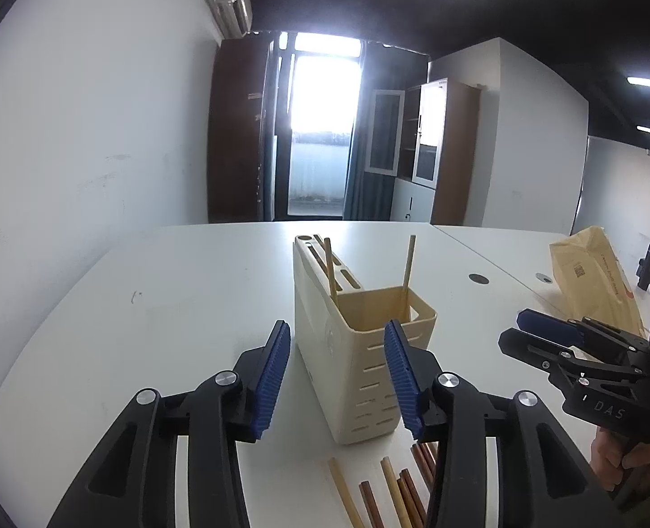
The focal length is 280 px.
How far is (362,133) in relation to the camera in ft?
9.520

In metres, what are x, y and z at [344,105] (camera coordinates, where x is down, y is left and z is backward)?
(-1.891, -0.222, -2.903)

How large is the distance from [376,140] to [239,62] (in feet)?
5.772

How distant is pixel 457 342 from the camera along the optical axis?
1.359 feet

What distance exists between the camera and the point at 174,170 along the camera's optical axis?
1.335 meters

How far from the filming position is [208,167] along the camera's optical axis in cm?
203.9

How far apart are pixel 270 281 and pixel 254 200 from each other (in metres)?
1.824

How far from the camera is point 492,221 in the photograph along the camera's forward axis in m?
2.117

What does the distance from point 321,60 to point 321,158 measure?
4.138 feet

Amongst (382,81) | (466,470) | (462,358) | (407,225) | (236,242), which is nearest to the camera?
(466,470)

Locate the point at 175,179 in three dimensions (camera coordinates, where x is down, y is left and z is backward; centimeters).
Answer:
(-48.1, 86.5, -137.0)

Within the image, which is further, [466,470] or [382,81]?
[382,81]

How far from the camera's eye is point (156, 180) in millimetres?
1109

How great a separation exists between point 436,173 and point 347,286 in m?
2.298

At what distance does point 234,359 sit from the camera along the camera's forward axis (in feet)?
1.190

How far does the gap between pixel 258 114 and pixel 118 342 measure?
205.3 cm

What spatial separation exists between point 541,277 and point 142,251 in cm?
121.8

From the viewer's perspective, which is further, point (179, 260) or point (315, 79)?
point (315, 79)

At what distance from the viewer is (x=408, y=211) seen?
268.1cm

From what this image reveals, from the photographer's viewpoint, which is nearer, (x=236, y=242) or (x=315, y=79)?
(x=236, y=242)

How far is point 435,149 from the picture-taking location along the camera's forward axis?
7.099ft

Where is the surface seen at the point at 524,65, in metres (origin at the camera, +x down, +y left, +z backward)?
(-1.827, -1.801, -1.510)

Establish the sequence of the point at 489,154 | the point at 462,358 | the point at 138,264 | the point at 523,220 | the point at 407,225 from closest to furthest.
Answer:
the point at 462,358 < the point at 138,264 < the point at 407,225 < the point at 489,154 < the point at 523,220
